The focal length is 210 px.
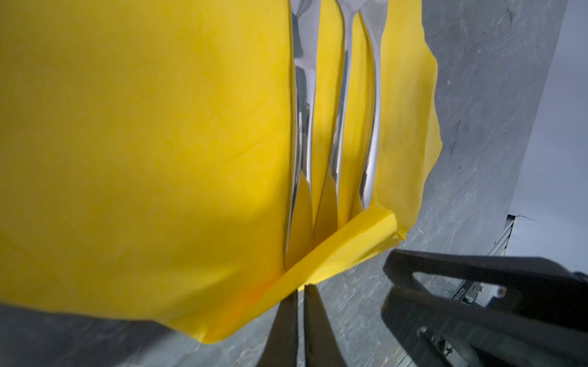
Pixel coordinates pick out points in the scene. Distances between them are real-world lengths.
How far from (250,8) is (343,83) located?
50 mm

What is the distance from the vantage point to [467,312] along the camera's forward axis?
78 millimetres

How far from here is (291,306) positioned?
3.17 inches

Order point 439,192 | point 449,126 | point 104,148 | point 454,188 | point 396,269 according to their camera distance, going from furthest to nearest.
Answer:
1. point 454,188
2. point 439,192
3. point 449,126
4. point 396,269
5. point 104,148

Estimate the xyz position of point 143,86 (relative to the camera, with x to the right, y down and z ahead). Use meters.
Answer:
(-0.045, -0.027, 0.062)

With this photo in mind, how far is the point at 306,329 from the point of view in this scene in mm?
69

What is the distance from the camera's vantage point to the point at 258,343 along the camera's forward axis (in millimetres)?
118

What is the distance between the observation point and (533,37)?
0.862ft

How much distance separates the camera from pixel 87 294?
6.6 centimetres

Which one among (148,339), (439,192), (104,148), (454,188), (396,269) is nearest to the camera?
(104,148)

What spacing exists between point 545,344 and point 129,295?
135mm

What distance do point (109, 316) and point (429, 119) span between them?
0.20 meters

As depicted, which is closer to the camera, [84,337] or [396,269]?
[84,337]

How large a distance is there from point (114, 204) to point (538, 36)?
0.47m

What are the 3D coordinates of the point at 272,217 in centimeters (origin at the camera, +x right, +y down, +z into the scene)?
(-1.0, 1.5, 10.0)

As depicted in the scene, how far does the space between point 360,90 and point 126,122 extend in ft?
0.33

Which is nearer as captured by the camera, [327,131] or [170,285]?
[170,285]

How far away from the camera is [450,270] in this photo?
0.11 meters

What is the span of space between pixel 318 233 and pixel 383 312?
45 millimetres

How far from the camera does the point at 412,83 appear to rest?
13.5cm

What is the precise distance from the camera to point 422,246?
21.6 cm

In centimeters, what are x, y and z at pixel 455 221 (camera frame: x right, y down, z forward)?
(19.8, 4.3, 25.7)
